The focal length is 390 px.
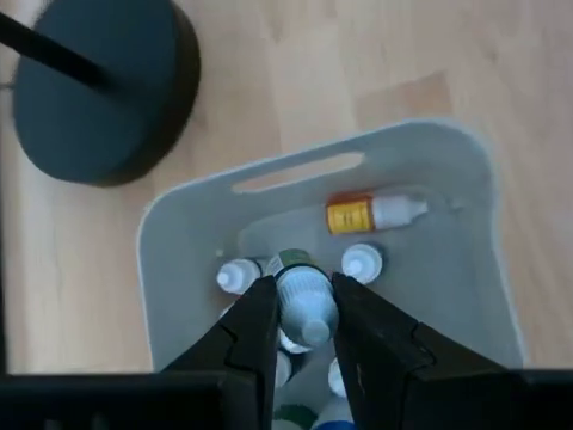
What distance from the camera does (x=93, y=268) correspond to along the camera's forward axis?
26.6cm

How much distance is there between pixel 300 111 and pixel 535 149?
118 millimetres

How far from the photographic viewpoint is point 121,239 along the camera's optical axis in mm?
260

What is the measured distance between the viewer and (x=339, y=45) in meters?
0.220

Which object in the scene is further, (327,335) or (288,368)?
(288,368)

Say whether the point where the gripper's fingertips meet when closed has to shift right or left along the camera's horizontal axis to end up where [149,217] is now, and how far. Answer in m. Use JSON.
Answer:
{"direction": "left", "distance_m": 0.059}

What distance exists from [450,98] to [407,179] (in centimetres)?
5.0

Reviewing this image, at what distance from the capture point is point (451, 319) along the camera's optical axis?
0.614ft

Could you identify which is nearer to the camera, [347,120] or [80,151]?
[347,120]

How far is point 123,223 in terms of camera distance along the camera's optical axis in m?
0.260

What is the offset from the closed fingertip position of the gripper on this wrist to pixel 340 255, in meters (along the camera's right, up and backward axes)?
(0.024, -0.001, -0.095)

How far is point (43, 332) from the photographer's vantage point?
0.910ft

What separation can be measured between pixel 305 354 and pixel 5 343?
248 millimetres

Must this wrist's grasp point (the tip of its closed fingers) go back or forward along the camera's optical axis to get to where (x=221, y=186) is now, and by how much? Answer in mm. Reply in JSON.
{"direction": "forward", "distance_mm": 49}

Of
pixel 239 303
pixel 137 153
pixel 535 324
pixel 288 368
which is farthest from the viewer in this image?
pixel 137 153

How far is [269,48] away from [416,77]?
0.088 metres

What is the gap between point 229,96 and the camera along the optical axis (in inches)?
9.49

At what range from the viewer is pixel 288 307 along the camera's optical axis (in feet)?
0.295

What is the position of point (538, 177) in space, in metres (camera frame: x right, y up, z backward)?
(0.115, 0.017, -0.183)

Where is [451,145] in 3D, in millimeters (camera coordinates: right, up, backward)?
(58, 25, -141)

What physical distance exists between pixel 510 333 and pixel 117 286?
231 millimetres

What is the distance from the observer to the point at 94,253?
0.876 ft

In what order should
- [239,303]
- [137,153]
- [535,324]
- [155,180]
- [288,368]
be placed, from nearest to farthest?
[239,303], [535,324], [288,368], [137,153], [155,180]

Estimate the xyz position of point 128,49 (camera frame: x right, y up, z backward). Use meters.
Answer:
(-0.100, 0.104, -0.237)

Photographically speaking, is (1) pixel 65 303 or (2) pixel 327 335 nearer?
(2) pixel 327 335

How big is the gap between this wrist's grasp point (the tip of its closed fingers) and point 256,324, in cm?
3.7

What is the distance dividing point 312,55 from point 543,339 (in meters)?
0.185
